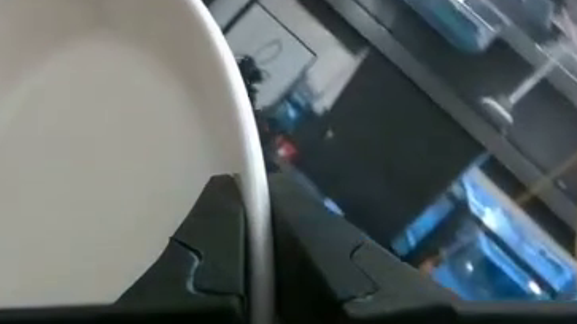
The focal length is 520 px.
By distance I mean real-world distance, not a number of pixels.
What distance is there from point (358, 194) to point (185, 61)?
14.393 ft

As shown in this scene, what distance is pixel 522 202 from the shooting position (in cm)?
456.4

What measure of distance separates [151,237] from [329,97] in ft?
14.63

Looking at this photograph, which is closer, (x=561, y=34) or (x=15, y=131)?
(x=15, y=131)

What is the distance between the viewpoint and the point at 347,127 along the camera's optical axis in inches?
177.89

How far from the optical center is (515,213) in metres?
4.56

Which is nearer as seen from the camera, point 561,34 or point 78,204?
point 78,204

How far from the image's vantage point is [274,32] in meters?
4.57

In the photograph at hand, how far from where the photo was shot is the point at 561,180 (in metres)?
4.53

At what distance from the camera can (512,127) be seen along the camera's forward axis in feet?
14.87

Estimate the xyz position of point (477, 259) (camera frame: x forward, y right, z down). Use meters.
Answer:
(4.411, 1.473, 0.758)

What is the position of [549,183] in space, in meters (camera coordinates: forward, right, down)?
(4.535, 2.094, 0.157)

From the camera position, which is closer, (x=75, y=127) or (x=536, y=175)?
(x=75, y=127)

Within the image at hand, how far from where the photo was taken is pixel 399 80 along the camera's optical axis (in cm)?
456.8

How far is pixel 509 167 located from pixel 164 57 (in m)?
4.78

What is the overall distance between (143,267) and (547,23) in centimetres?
397.6

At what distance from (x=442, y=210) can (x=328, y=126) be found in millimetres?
1161

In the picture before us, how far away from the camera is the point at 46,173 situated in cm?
16.0

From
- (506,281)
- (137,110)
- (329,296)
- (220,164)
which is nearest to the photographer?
(329,296)

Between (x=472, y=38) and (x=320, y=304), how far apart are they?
4653mm

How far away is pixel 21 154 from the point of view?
0.17 m

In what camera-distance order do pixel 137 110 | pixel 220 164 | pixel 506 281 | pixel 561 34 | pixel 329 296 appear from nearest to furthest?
1. pixel 329 296
2. pixel 220 164
3. pixel 137 110
4. pixel 561 34
5. pixel 506 281

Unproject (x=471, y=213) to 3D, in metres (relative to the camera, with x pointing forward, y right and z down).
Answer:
(4.420, 1.439, 0.398)
